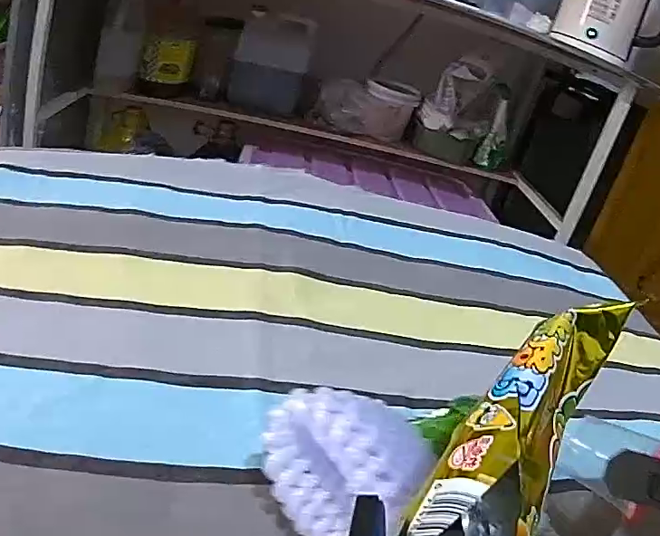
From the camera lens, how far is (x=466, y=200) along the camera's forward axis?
1.20 metres

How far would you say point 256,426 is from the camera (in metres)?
0.22

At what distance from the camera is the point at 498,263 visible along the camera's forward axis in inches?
17.04

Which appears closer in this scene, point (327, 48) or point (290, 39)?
point (290, 39)

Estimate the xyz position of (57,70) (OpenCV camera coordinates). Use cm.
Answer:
(-51.3, -38.6, 91.3)

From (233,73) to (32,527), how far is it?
107.9 centimetres

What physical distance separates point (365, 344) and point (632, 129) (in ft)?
3.38

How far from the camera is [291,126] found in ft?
3.71

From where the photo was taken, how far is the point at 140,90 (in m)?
1.11

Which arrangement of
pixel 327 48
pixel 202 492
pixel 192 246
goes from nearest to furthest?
pixel 202 492, pixel 192 246, pixel 327 48

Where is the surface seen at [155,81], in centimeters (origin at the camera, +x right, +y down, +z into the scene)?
(-37.2, -40.1, 109.6)

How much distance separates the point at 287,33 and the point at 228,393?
39.60 inches

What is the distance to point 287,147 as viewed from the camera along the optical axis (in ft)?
3.89

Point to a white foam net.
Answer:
(334, 460)

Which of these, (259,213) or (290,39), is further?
(290,39)

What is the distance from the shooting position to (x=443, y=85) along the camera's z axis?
42.87 inches

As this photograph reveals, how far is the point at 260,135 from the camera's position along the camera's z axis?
1.19 metres

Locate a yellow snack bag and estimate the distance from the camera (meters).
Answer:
(529,415), 0.120 meters

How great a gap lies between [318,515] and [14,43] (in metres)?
0.90
